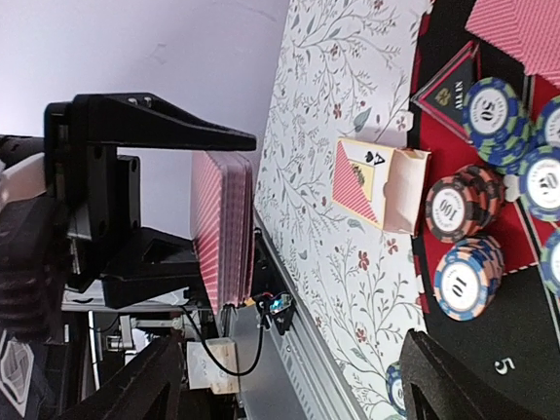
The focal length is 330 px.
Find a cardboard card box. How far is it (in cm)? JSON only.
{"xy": [377, 178], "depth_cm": 25.1}
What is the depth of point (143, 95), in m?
0.163
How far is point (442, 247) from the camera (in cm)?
21.3
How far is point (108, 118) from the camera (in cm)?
12.7
